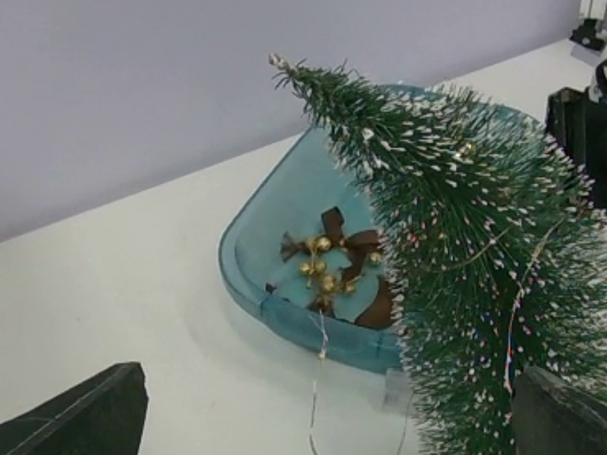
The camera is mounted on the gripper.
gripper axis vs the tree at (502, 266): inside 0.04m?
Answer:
No
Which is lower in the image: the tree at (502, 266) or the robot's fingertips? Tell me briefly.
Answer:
In the image, the robot's fingertips appear lower than the tree at (502, 266).
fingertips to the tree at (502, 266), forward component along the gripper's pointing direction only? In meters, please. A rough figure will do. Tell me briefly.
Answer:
Something like 0.07m.
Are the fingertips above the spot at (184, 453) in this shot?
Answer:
Yes.
